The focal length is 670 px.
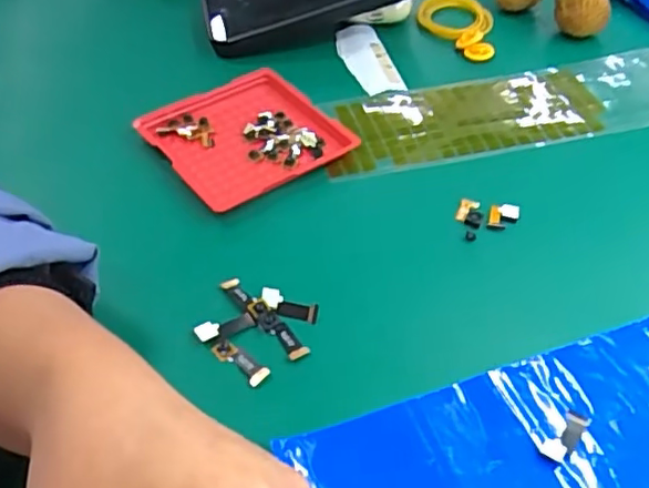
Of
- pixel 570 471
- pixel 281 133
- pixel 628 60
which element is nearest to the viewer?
pixel 570 471

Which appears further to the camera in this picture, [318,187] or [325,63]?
[325,63]

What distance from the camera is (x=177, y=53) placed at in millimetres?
476

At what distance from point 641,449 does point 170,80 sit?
1.181ft

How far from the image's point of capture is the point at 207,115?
419 mm

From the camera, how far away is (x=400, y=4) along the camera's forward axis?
0.477 meters

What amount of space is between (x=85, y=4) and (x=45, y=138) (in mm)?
139

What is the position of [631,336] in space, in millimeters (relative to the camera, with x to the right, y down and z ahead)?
(142, 43, 309)

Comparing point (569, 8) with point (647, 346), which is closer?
point (647, 346)

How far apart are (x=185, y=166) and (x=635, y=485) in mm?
272

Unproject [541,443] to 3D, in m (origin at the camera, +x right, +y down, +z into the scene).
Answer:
(0.088, 0.080, 0.270)

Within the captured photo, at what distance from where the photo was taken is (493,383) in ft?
0.956

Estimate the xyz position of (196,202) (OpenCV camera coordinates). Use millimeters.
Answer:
(-69, -23, 362)

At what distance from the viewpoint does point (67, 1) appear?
51.8 centimetres

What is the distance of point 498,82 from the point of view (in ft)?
1.480

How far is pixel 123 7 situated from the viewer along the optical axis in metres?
0.515

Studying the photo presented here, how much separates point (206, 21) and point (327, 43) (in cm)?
8.8

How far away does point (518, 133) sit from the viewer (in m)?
0.418

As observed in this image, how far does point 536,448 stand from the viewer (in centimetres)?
27.0

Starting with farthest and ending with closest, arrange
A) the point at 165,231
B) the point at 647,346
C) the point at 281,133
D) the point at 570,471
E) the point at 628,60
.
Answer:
the point at 628,60 > the point at 281,133 > the point at 165,231 > the point at 647,346 > the point at 570,471

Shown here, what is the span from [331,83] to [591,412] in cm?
27.7

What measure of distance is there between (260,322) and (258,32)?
23.4 cm

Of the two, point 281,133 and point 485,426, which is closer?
point 485,426
